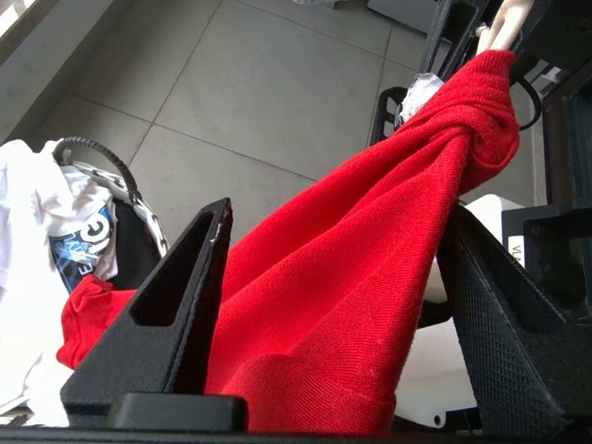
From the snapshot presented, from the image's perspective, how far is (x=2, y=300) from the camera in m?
0.57

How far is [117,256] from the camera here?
2.030 ft

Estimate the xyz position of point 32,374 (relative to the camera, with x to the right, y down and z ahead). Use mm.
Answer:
(-343, 199, 519)

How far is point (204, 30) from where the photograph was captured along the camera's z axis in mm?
1302

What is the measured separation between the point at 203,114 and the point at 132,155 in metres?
0.24

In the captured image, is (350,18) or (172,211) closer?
(172,211)

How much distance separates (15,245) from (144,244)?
0.585 feet

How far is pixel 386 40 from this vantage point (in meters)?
1.51

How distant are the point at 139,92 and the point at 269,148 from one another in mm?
397

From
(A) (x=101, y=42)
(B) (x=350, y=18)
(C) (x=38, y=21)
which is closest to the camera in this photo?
(C) (x=38, y=21)

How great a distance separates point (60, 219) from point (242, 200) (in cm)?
51.1

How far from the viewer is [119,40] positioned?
1.19 meters

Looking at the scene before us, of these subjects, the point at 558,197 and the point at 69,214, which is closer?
the point at 69,214

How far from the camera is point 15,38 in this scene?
821 mm

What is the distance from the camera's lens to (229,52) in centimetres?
128.9

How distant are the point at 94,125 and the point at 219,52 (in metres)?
0.46

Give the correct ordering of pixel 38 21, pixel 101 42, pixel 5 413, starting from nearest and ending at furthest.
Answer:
pixel 5 413
pixel 38 21
pixel 101 42

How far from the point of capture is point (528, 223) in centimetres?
29.6

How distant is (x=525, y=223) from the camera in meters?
0.30

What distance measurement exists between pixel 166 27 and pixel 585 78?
55.38 inches

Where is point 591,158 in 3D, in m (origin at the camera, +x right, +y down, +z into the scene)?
(1.007, -0.215, 1.351)

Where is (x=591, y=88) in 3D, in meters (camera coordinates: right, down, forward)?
(1.054, -0.477, 1.417)

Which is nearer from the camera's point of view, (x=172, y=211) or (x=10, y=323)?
(x=10, y=323)
